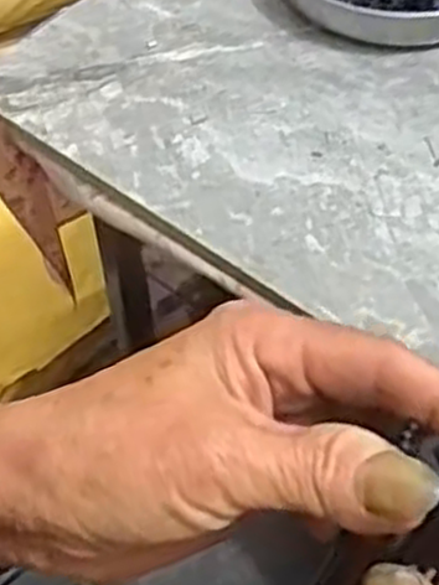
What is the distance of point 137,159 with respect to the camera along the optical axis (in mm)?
429

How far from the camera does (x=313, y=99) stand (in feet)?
1.478

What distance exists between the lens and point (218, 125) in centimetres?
44.2

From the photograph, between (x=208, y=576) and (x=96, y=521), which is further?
(x=208, y=576)

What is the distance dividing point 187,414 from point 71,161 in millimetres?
225

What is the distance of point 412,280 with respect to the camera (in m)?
0.387

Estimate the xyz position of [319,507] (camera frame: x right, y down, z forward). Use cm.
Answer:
(2.6, 5.4, 23.6)

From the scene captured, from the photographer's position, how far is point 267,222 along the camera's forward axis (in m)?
0.406

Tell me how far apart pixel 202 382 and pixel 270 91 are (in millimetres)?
247

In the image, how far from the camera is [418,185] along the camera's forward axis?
16.43 inches

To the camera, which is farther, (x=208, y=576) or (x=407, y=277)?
(x=208, y=576)

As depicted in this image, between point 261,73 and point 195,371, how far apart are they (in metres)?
0.256

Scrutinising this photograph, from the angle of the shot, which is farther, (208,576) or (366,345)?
(208,576)

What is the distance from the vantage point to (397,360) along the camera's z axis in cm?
24.9

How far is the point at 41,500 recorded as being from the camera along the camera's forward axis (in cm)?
24.4

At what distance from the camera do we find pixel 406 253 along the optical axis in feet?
1.299

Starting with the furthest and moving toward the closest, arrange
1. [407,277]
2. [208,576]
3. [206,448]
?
[208,576]
[407,277]
[206,448]

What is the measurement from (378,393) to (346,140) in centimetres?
21.1

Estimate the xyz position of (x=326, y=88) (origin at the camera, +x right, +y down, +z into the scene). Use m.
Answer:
(0.055, -0.105, 0.455)

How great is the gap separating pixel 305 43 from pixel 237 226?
0.134 meters

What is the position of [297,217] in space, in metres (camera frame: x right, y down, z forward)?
(0.035, -0.034, 0.408)

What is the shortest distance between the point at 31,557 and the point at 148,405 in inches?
2.38

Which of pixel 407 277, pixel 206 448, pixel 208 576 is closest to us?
pixel 206 448
